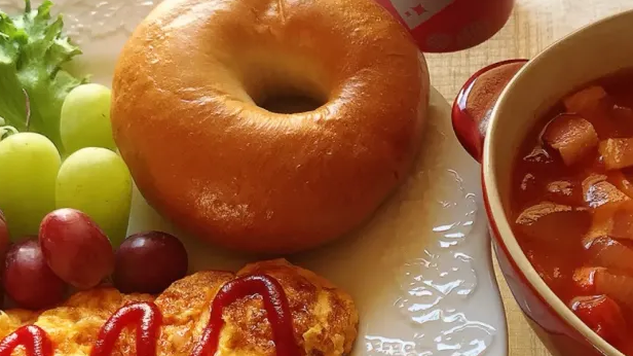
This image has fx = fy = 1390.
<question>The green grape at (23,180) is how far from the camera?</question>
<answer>Around 426 mm</answer>
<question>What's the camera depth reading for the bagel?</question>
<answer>Around 442 mm</answer>
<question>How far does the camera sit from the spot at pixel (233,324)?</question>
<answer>Around 398 mm</answer>
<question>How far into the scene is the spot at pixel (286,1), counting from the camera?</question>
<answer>Around 424 mm</answer>
